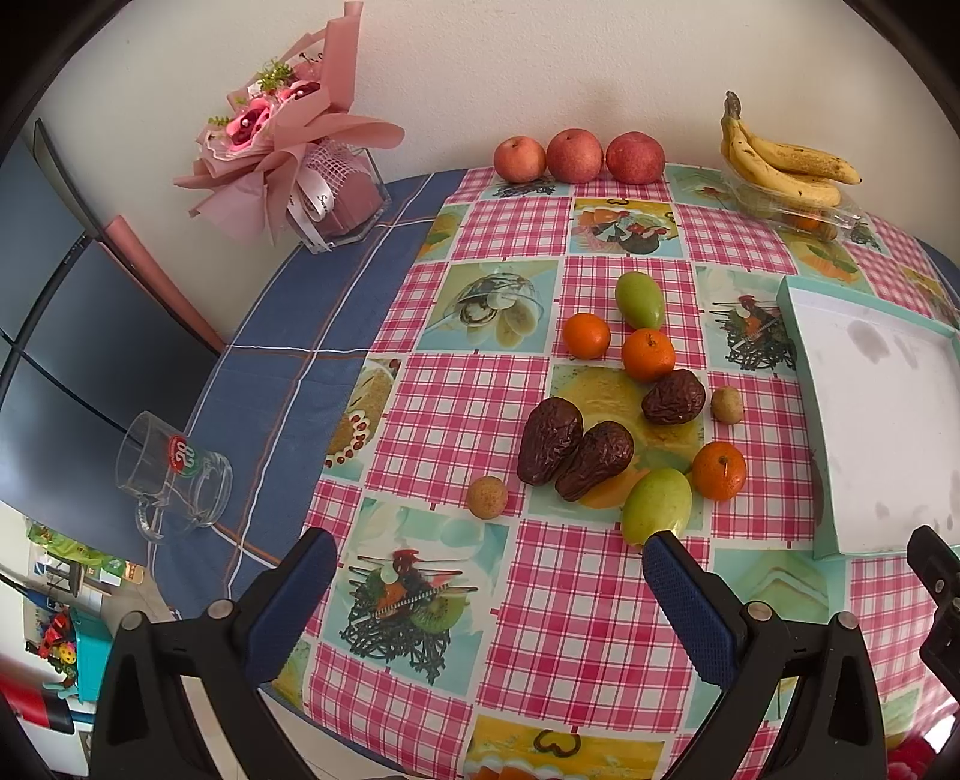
Question: Of the pink bouquet and the small brown round fruit near x=488, y=491, how many sit further left in the photo than the small brown round fruit near x=488, y=491: none or one?
1. none
2. one
Answer: 2. one

Question: Told to pick the object farther right in the photo, which should the robot choose: the small brown round fruit near x=488, y=491 or the pink bouquet?
1. the small brown round fruit
2. the pink bouquet
Answer: 1. the small brown round fruit

Question: Reading the photo row by row from the top, which of the pink bouquet or the small brown round fruit near x=488, y=491 would you reach first?
1. the pink bouquet
2. the small brown round fruit
Answer: 1. the pink bouquet

Question: Measuring in pixels up from the bottom edge of the photo, is the small tan fruit near x=728, y=402 at a lesser height than the pink bouquet?
1. yes
2. no
Answer: 1. yes

Question: If someone looks at this photo as it is, which side, left or right, should they search for the small tan fruit near x=728, y=402?
1. left
2. right
Answer: 2. right

